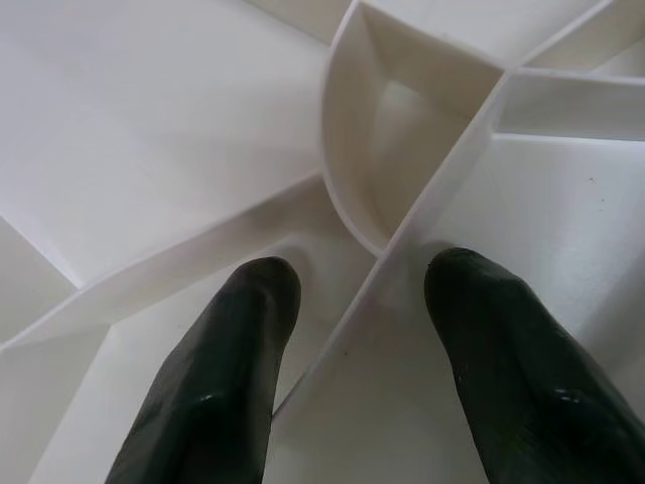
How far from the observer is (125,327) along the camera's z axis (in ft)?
0.424

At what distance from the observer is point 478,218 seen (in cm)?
10.4

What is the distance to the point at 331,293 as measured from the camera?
0.334 ft

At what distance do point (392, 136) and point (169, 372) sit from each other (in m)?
0.078

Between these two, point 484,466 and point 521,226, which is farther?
point 521,226

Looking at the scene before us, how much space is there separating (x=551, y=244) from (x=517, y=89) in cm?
4.0

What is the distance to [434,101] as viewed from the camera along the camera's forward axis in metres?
0.107

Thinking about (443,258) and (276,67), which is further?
(276,67)

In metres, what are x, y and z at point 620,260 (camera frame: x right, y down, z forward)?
(0.069, 0.004, 0.098)

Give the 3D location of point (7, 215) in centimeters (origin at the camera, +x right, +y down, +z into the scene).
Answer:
(-11.9, -1.0, 15.1)

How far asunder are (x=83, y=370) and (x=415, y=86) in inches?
5.21

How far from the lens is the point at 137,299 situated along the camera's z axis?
0.410 ft

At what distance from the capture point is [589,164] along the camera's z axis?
10.2 cm

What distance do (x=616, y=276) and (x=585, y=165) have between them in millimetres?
28

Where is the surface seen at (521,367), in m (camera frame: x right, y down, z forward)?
(0.028, 0.018, 0.060)

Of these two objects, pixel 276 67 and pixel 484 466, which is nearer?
pixel 484 466

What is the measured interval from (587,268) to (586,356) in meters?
0.048

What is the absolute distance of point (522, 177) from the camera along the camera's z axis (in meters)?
0.104

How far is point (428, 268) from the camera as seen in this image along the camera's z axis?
9.4cm

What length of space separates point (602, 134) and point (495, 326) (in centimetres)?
6.3

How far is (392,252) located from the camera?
0.100 meters
